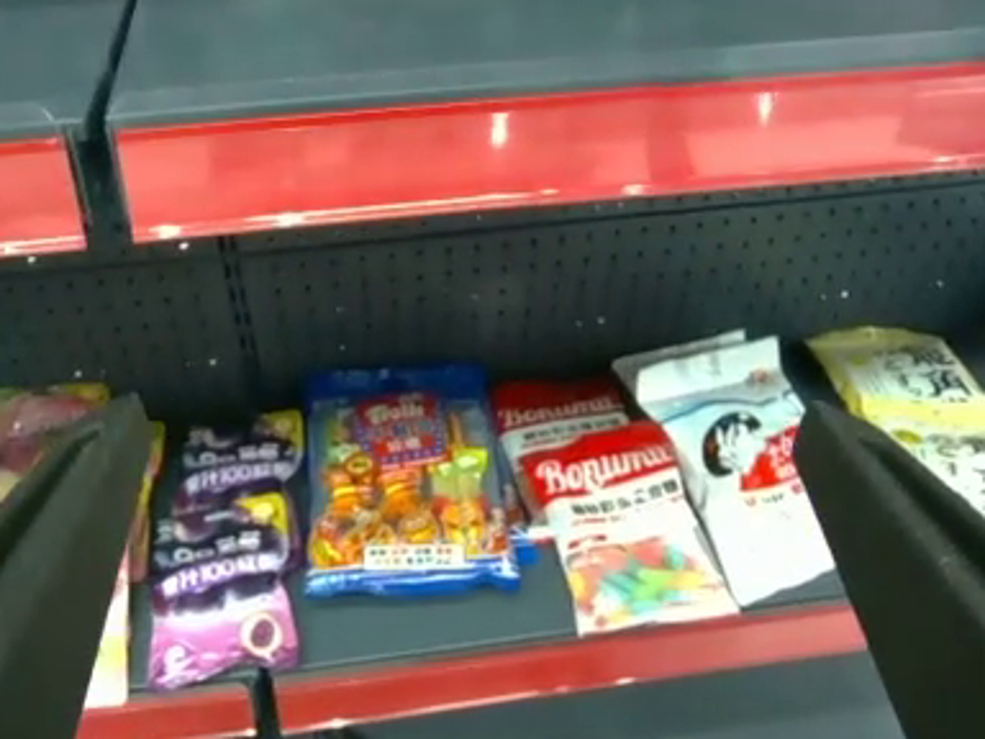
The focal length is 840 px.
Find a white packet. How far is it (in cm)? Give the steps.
Position in the image: (714, 396)
Edges: (698, 352), (791, 585)
Size in the image = sqrt((791 - 698)^2 + (585 - 352)^2) = 251 px
Real size ≈ 21.1 cm
Distance = focal length * real size / size in the image = 840 * 21.1 / 251 = 70.6 cm
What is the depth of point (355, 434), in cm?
70.3
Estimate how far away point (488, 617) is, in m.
0.623
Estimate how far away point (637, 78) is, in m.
0.314
